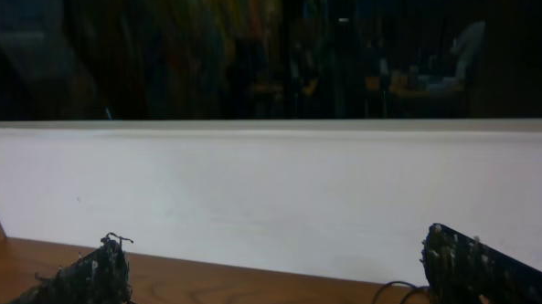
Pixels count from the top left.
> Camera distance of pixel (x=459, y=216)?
58.0 centimeters
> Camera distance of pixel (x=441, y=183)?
56.3 centimeters
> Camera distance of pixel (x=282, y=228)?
68.1 centimeters
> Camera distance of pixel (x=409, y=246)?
62.7 centimeters
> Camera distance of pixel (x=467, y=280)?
6.9 centimeters
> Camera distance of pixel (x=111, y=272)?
8.7 centimeters
